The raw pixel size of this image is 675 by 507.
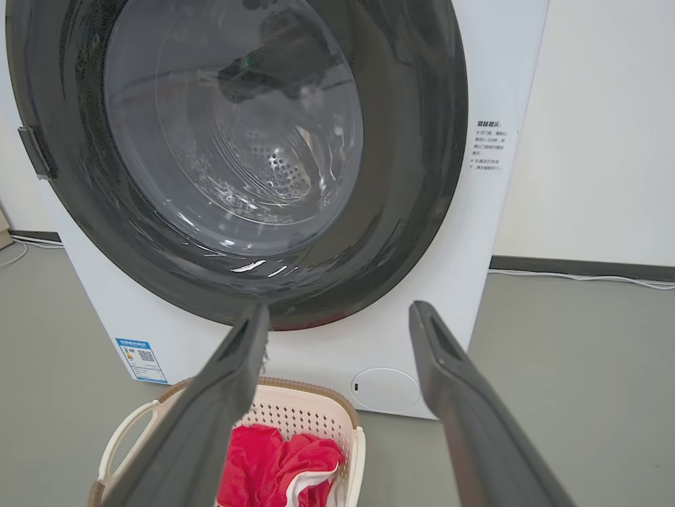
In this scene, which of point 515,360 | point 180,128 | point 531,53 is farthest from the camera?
point 515,360

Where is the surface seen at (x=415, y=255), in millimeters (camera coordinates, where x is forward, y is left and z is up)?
(401, -90, -2)

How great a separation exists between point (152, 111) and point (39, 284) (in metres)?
1.055

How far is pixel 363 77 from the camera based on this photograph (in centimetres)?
34.3

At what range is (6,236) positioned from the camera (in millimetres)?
1386

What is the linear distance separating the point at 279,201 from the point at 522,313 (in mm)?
751

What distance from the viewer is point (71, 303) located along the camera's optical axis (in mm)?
1006

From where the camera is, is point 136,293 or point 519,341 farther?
point 519,341

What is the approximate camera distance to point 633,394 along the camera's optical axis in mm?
666

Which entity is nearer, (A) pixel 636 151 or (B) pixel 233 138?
(B) pixel 233 138

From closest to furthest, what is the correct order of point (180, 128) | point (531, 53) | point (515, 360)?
point (531, 53) → point (180, 128) → point (515, 360)

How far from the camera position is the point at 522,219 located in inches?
39.32

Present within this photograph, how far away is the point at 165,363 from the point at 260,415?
9.19 inches

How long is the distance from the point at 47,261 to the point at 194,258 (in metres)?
1.146

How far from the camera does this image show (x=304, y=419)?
0.532 meters

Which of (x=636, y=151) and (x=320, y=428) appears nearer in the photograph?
(x=320, y=428)

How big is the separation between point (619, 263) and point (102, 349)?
145.5 cm

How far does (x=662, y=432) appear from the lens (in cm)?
58.7

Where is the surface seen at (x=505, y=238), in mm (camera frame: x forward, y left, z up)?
(1024, -491, 43)

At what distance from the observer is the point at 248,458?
0.517m

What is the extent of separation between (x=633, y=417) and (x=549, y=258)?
52.7 centimetres

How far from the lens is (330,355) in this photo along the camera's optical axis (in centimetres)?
55.6

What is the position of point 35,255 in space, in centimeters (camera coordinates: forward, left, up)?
(129.3, 116.1, -0.8)
